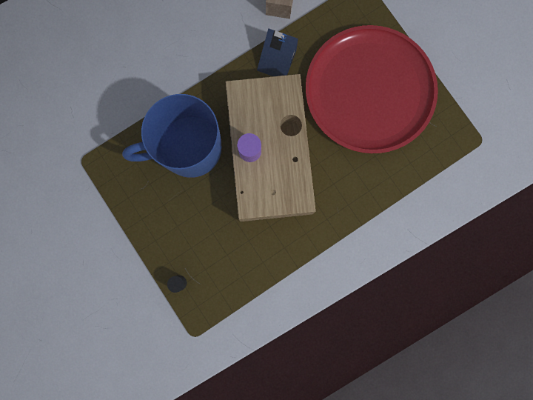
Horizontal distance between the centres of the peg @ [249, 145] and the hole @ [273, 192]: 6.0cm
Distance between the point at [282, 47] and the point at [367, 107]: 14.0cm
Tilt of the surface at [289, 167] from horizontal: 0 degrees
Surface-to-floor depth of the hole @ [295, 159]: 1.1cm
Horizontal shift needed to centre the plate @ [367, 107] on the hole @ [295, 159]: 14.7cm
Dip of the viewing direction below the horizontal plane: 84 degrees
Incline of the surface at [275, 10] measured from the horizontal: 90 degrees
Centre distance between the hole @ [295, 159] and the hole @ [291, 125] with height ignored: 4.4cm
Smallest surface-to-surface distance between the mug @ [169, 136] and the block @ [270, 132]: 1.3cm
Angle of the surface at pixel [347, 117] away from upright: 90 degrees
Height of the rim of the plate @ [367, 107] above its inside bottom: 1.1cm
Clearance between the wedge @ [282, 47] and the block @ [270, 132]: 1.0cm
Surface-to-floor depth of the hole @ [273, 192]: 0.3cm
